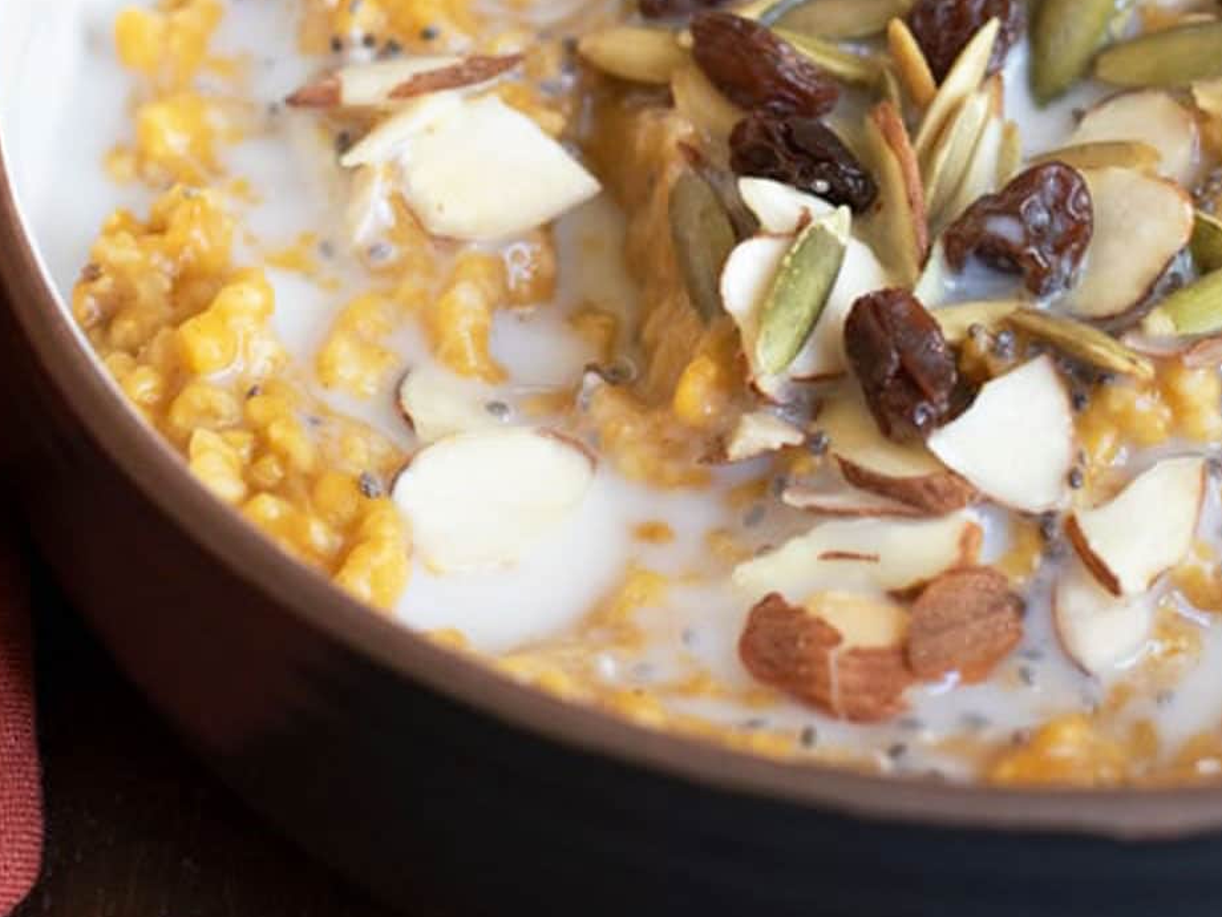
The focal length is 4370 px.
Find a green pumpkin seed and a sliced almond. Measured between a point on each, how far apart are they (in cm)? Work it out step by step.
Green pumpkin seed: pixel (1204, 49), depth ≈ 32.3 cm
Sliced almond: pixel (476, 166), depth ≈ 31.8 cm
Offset in the image plane ≈ 5.4 cm
Depth offset = 32.3 − 31.8 = 0.5 cm
Straight-line distance = √(offset in the image plane² + depth offset²) = √(5.4² + 0.5²) = 5.4 cm
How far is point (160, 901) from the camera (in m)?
0.297
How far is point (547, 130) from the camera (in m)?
0.324
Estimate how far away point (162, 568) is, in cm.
28.3
